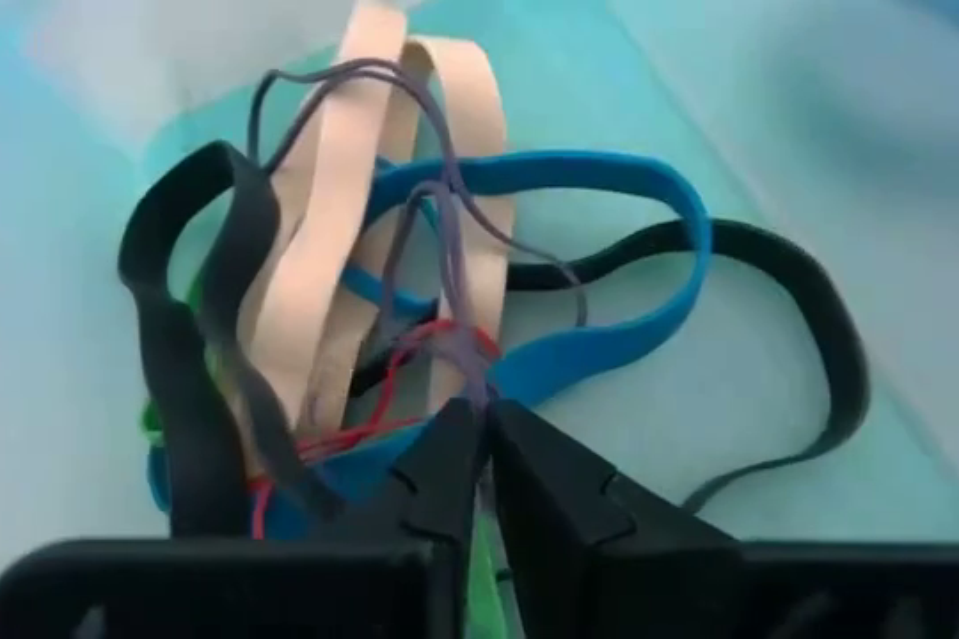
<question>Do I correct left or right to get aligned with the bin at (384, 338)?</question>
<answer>left</answer>
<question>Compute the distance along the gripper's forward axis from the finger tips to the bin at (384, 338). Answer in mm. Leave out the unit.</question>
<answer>44</answer>
